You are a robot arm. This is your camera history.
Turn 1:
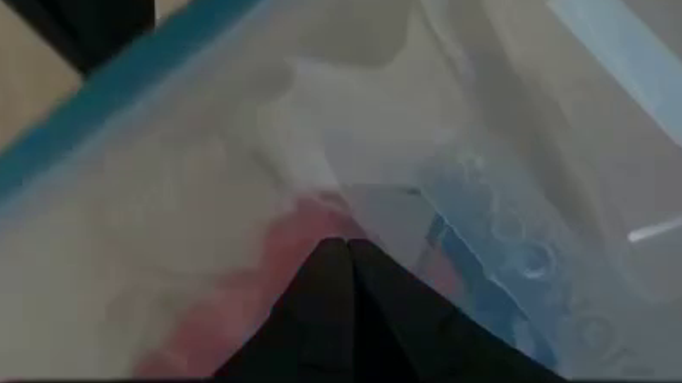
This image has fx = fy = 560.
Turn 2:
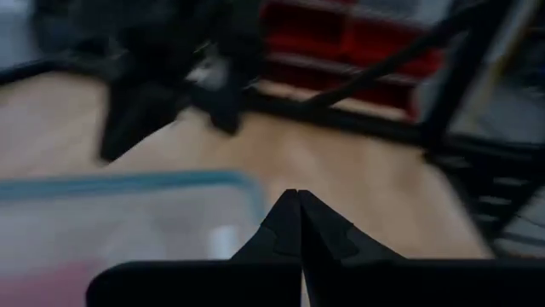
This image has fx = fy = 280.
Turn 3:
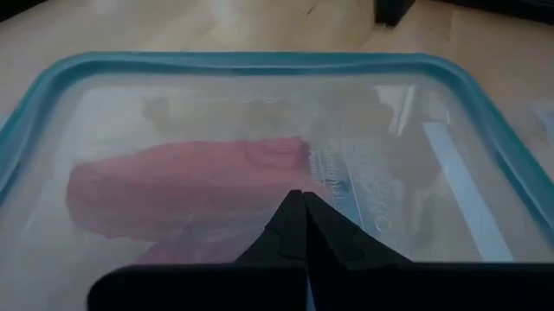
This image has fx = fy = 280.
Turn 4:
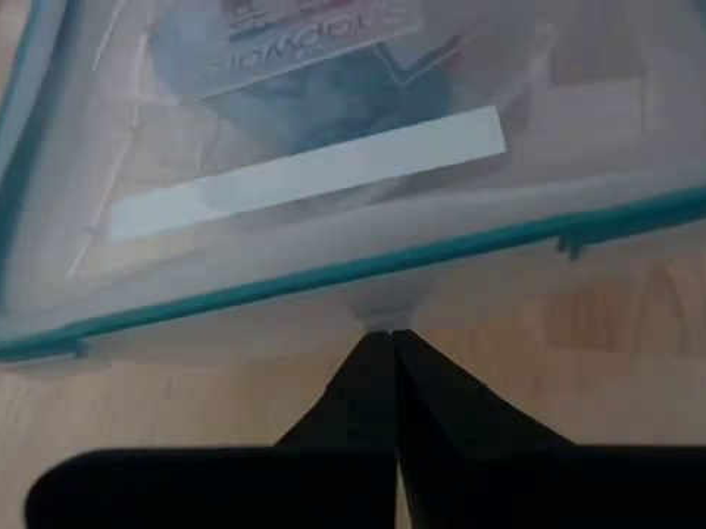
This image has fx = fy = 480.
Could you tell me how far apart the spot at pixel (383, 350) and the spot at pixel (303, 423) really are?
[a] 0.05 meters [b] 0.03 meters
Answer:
b
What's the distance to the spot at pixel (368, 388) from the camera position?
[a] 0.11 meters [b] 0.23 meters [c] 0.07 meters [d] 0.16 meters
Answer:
c
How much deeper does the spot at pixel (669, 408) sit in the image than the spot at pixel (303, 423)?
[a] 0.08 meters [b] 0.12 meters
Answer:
a
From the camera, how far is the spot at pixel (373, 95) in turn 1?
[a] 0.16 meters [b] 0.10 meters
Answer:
a
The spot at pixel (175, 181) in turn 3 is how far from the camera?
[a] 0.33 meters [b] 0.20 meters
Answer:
b
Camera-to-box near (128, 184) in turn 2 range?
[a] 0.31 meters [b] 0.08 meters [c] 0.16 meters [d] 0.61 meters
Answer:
a
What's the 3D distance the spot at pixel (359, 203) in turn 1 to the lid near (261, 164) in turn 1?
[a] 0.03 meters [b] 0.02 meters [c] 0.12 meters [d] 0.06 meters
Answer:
a
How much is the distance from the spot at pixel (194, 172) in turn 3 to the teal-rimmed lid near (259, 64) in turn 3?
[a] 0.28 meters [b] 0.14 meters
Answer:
b
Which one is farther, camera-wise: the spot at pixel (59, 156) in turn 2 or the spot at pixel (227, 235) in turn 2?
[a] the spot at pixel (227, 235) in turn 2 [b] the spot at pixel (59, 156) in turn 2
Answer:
b
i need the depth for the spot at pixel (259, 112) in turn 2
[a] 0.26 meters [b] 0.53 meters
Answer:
b
